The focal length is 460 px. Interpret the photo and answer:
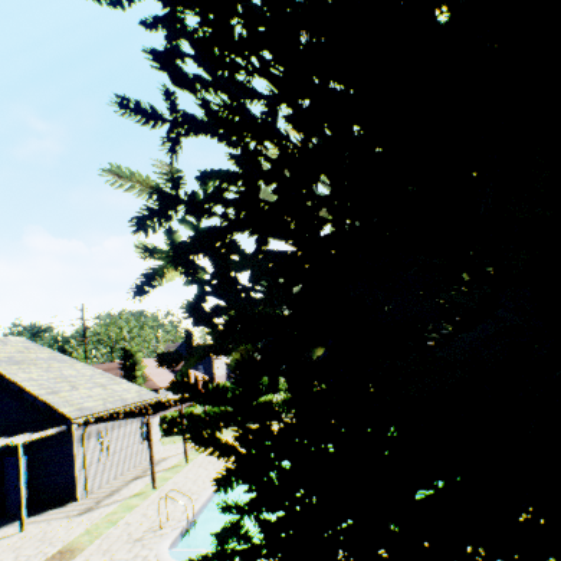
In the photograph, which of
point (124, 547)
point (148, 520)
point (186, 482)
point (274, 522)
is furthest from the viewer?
point (186, 482)

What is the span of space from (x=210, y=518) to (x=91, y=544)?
448 cm

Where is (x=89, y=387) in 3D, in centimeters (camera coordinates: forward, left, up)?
(2498, 981, -563)

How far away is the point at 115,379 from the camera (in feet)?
94.8

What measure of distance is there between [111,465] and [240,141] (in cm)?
2409

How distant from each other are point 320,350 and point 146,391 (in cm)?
2501

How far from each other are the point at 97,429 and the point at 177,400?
5.26 meters

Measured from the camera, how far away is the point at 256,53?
10.5 feet

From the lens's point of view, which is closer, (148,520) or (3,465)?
(148,520)

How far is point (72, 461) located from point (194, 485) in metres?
5.44

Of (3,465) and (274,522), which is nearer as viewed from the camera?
(274,522)

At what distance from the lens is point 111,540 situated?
1438cm

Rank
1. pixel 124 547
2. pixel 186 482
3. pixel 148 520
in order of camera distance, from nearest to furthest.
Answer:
pixel 124 547 < pixel 148 520 < pixel 186 482

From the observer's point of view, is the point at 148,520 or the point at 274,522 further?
the point at 148,520

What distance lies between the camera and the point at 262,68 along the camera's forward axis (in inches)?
123

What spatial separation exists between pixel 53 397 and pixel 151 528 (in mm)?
9131

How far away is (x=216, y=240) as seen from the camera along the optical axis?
4846mm

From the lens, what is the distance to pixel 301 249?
474cm

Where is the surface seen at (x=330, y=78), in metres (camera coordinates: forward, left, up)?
(3.51, -0.39, 1.54)

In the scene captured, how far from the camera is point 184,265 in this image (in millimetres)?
4821

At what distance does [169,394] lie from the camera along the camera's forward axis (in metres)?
63.0

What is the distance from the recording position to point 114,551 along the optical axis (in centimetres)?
1333

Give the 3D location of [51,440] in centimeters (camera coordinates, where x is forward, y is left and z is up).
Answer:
(2068, 974, -692)
